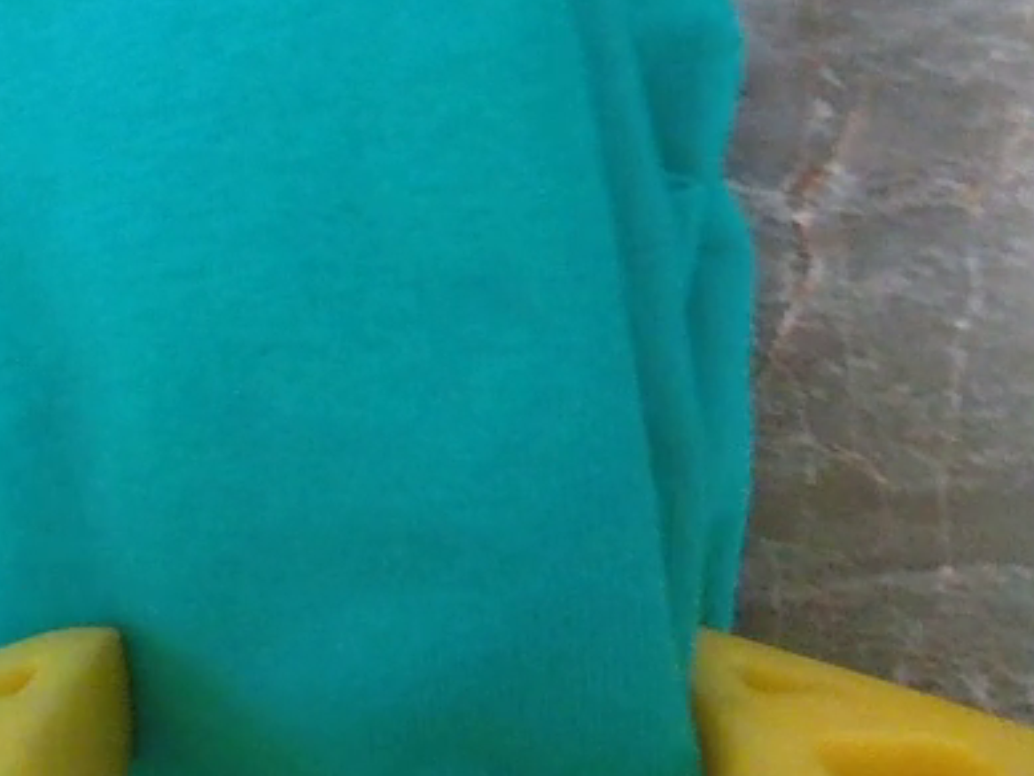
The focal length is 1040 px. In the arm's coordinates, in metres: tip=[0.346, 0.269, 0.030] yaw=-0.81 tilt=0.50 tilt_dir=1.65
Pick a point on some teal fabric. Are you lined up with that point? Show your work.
Teal fabric: at (128, 107)
Going straight down, the gripper lands at: (381, 674)
Gap right in the picture ≈ -0.017 m
Gap up in the picture ≈ 0.050 m
Picture right, in the arm's axes = (cos(yaw), sin(yaw)) = (cos(-0.81), sin(-0.81)) = (0.689, -0.724)
Picture up, in the arm's axes = (-sin(yaw), cos(yaw)) = (0.724, 0.689)
Move = gap right × picture right + gap up × picture up = -0.017 × (0.689, -0.724) + 0.050 × (0.724, 0.689) = (0.024, 0.047) m
Goal = tip + move = (0.346, 0.269) + (0.024, 0.047) = (0.370, 0.316) m
Length of the move = √(0.024² + 0.047²) = 0.053 m
Lined up (within 0.02 m)? 0.053 ≥ 0.02, so no
